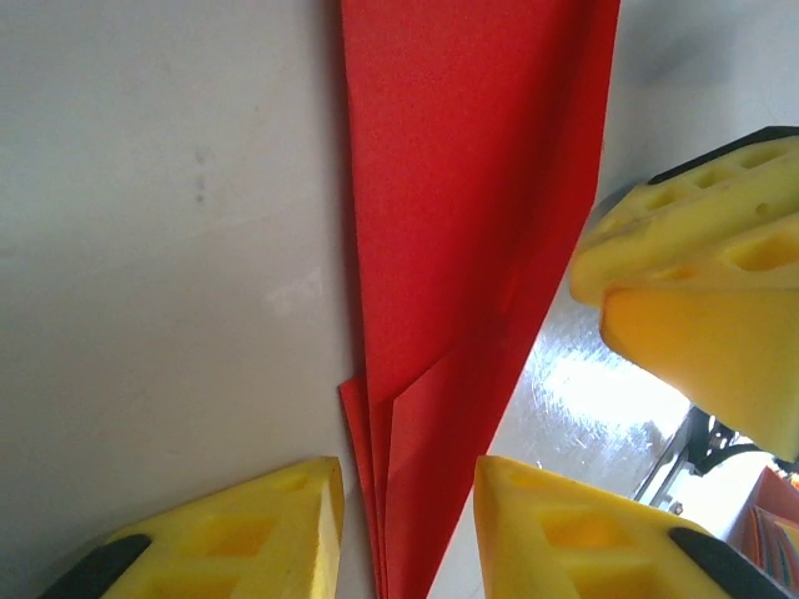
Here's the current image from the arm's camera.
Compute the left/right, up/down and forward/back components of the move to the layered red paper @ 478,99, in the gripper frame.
1.4cm right / 6.6cm up / 3.5cm forward
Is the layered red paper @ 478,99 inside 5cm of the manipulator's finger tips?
no
